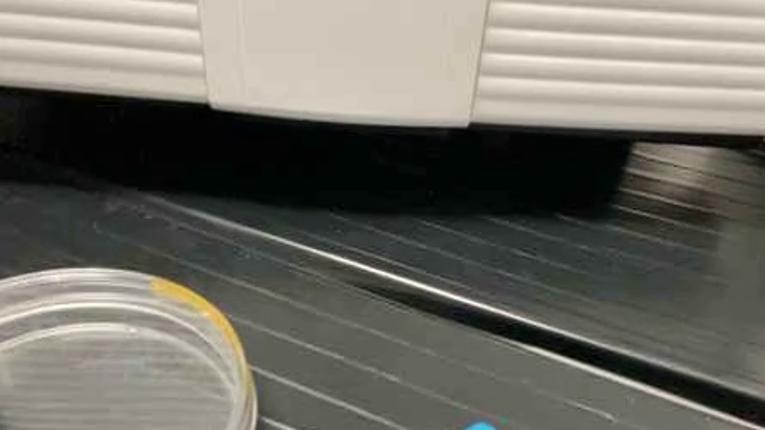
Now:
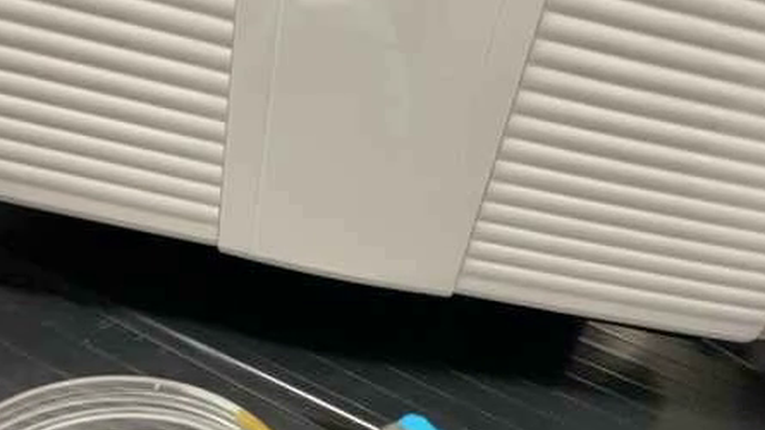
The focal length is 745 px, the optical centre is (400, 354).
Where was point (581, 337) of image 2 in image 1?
[625, 167]
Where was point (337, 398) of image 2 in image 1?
[360, 253]
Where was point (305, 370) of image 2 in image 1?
[324, 231]
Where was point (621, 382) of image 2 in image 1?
[673, 207]
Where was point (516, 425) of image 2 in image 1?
[557, 262]
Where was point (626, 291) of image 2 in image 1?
[666, 90]
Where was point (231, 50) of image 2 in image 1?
out of view
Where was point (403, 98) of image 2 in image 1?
out of view
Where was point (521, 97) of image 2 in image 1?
out of view
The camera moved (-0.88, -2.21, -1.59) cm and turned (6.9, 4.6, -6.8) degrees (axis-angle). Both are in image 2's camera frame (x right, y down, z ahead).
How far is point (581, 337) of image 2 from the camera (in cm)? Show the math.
In image 1: (625, 167)
Lens distortion: small
With the camera's turn undone = (625, 167) rotated by (-6.9, -4.6, 6.8) degrees = (572, 286)
Parallax in y = 286 - 337 = -51 px
Pixels from centre = 286 - 354 = -68 px
Depth = (focal length * move down - pixels from centre * move ahead) / parallax = (745 * (-2.21) - (-68) * (-1.59)) / (-51) = (-1646.45 - 108.12) / (-51) = -1754.57 / (-51) = 34.4 cm
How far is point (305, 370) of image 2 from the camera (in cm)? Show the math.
In image 1: (324, 231)
Lens distortion: small
With the camera's turn undone = (324, 231) rotated by (-6.9, -4.6, 6.8) degrees = (274, 309)
Parallax in y = 309 - 370 = -61 px
Pixels from centre = 309 - 354 = -45 px
Depth = (focal length * move down - pixels from centre * move ahead) / parallax = (745 * (-2.21) - (-45) * (-1.59)) / (-61) = (-1646.45 - 71.55) / (-61) = -1718 / (-61) = 28.2 cm
